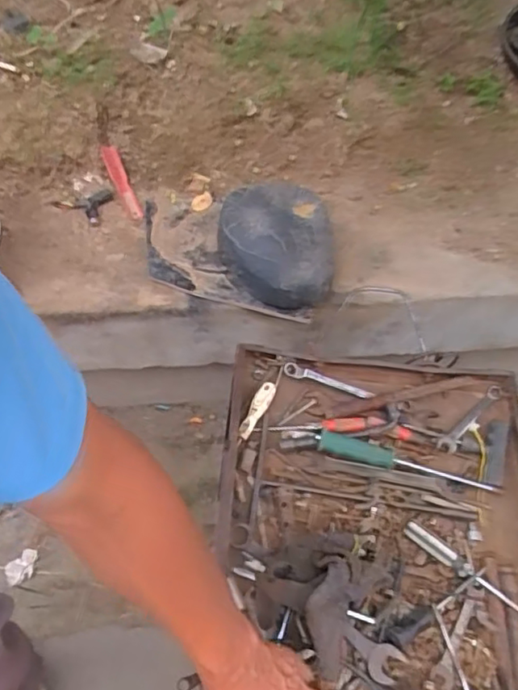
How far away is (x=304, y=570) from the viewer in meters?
0.649

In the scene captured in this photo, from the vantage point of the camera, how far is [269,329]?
4.206ft

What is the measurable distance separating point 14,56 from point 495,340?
4.269 ft

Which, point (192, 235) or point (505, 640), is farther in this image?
point (192, 235)

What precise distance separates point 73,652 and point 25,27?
1446mm

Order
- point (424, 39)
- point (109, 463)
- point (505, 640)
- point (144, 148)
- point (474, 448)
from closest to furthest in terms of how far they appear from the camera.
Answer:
point (109, 463), point (505, 640), point (474, 448), point (144, 148), point (424, 39)

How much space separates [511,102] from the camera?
1.585 metres

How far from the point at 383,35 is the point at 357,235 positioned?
671 mm

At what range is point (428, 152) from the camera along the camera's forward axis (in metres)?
1.534

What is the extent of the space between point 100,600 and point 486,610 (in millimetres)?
903

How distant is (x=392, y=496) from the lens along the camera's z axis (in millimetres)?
770

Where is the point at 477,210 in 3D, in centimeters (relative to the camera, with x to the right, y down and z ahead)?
(51.7, -31.6, 145.7)

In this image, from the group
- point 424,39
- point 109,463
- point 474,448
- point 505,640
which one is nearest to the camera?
point 109,463

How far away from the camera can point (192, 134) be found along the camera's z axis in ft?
4.689

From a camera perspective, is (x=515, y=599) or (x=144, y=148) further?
(x=144, y=148)

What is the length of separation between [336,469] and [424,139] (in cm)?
106.6

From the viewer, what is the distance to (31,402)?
0.895ft

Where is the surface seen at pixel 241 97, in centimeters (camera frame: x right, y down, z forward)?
(-4.5, -59.2, 146.0)

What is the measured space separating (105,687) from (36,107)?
1253 mm

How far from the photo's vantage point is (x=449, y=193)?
1485 mm

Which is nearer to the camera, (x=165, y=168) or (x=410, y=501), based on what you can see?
(x=410, y=501)

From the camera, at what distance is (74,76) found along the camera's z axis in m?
1.400

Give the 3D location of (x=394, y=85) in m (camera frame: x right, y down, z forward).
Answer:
(0.340, -0.654, 1.562)
